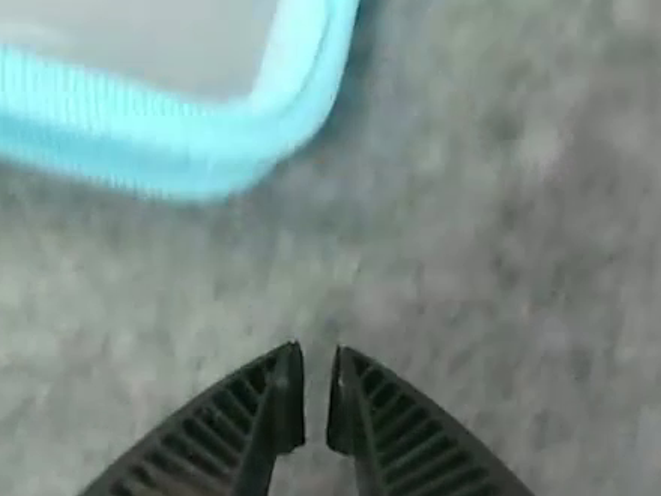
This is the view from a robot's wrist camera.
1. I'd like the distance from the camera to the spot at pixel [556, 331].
15 centimetres
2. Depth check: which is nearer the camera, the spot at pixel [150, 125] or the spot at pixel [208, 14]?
the spot at pixel [150, 125]
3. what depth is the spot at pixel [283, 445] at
12 centimetres
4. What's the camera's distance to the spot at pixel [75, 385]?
13 centimetres
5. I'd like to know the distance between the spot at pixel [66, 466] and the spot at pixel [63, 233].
4 centimetres
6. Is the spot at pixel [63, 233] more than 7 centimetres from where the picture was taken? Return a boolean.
true
